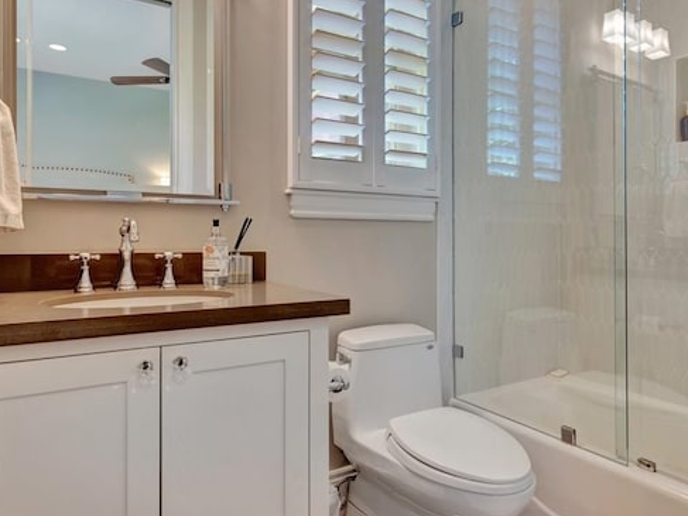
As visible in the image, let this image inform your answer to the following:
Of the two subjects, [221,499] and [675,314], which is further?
[675,314]

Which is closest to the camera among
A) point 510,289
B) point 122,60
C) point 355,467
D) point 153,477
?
point 153,477

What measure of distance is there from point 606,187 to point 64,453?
6.76 feet

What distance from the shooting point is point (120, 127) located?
5.03ft

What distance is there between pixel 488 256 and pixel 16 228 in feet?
5.50

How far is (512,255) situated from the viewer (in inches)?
84.8

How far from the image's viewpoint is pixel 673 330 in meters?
1.96

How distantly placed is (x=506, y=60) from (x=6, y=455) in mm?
2124

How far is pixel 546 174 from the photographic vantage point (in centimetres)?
213

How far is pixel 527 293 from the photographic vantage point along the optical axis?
2.18m

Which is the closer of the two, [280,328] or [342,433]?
[280,328]

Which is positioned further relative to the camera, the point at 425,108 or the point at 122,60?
the point at 425,108

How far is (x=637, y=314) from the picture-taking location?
79.3 inches

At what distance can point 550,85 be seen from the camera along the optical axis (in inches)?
83.0

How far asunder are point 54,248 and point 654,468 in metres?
1.89

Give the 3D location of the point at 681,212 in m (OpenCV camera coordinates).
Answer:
(1.33, -0.18, 1.90)

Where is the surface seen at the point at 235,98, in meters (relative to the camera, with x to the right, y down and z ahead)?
(-0.36, -0.54, 1.70)

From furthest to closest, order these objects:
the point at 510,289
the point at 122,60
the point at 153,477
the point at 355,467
the point at 510,289 → the point at 355,467 → the point at 122,60 → the point at 153,477

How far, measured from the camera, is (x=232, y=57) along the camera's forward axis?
1.69 metres

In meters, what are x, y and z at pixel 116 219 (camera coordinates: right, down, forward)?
(-0.67, -0.12, 1.54)

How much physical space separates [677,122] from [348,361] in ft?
5.35

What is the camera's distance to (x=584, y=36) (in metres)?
2.04

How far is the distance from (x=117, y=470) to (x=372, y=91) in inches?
58.2
